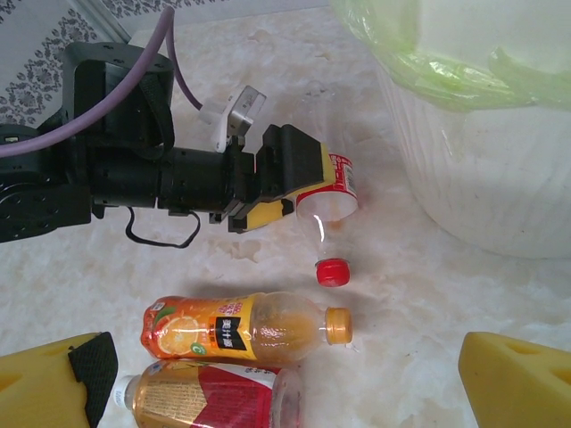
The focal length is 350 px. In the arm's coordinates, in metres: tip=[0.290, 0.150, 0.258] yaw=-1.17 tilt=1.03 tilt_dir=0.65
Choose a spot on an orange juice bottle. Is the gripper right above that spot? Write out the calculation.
Orange juice bottle: at (242, 331)
Spot straight below the gripper: (398, 397)
Error right in the picture ~ -0.117 m
Error up in the picture ~ 0.052 m
Picture right, in the arm's axes = (cos(yaw), sin(yaw)) = (cos(-1.17), sin(-1.17)) = (0.390, -0.921)
Picture up, in the arm's axes = (-sin(yaw), cos(yaw)) = (0.921, 0.390)
Move = error right * picture right + error up * picture up = -0.117 * (0.390, -0.921) + 0.052 * (0.921, 0.390) = (0.002, 0.128) m
Goal = tip + move = (0.290, 0.150) + (0.002, 0.128) = (0.292, 0.278) m
Length of the move = sqrt(0.002**2 + 0.128**2) = 0.128 m
Lined up (within 0.02 m)? 0.128 >= 0.02, so no
